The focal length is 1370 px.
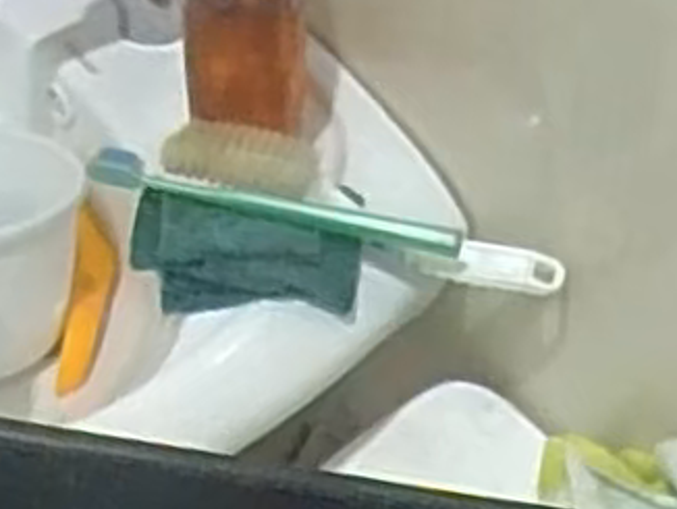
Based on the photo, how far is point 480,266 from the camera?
26.67 inches

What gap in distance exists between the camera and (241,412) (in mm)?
634

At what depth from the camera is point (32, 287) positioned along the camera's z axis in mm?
720

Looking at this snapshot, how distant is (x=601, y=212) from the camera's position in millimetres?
726

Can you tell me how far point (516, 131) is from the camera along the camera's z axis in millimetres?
738

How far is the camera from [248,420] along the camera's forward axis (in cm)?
63.6

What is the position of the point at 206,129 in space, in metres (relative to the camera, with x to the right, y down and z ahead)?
(-0.064, -0.061, 0.669)

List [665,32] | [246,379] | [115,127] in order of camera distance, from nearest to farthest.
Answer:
[246,379] → [665,32] → [115,127]

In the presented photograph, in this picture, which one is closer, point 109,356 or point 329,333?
point 329,333

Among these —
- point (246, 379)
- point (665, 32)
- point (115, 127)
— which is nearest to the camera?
point (246, 379)

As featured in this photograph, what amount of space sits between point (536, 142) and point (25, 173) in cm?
28.7

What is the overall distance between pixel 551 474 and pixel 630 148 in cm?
17.7

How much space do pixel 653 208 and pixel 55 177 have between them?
0.34 meters

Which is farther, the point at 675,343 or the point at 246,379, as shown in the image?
the point at 675,343

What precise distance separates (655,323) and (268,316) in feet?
0.71

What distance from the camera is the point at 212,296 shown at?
25.70 inches

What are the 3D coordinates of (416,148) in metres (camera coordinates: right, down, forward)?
(0.043, -0.058, 0.749)

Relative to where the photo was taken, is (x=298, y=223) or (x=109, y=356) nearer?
(x=298, y=223)

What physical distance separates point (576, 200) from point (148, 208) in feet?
0.74

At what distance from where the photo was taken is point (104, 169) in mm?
664

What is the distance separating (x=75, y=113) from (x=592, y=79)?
0.29 meters

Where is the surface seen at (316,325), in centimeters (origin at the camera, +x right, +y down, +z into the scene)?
(-1.0, 3.4, 65.8)

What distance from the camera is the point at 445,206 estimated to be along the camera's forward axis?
0.73 m
